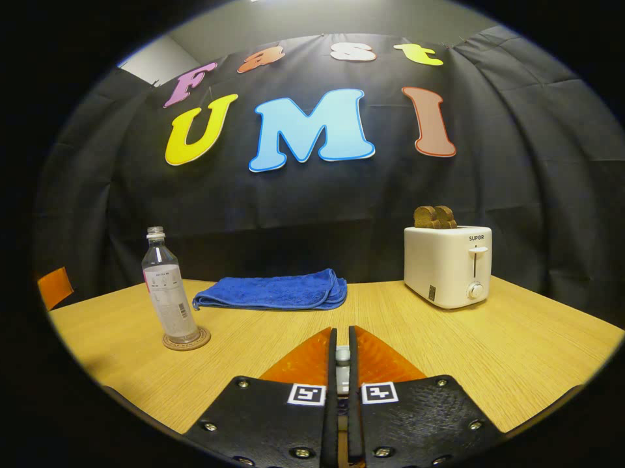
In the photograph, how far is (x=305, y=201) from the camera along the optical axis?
0.53 metres

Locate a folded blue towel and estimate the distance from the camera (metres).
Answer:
(275, 292), 0.447 metres

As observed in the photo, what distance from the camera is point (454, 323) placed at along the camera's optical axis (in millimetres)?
246

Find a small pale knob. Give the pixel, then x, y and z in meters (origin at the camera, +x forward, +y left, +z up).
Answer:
[342,355], at (0.096, -0.014, -0.077)

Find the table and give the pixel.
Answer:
(509, 351)

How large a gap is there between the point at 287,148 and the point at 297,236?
0.28 m

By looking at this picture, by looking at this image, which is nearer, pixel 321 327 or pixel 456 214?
pixel 321 327

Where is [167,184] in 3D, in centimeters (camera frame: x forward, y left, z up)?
(58.3, 51.7, 19.5)

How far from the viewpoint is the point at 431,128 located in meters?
0.48

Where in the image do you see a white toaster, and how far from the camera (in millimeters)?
(448, 264), 289 millimeters

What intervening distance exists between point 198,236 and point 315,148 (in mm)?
455

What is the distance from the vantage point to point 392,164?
0.50m

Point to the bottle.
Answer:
[168,305]

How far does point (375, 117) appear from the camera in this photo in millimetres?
499

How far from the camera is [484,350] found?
0.506ft

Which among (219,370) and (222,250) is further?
(222,250)

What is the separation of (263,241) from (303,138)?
1.112ft

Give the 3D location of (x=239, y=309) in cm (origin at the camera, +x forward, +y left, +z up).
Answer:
(40.0, 16.1, -17.9)

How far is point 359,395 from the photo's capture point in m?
0.06

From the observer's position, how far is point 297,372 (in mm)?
80

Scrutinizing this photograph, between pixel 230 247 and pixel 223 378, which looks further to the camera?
pixel 230 247

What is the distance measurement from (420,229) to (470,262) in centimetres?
14.3
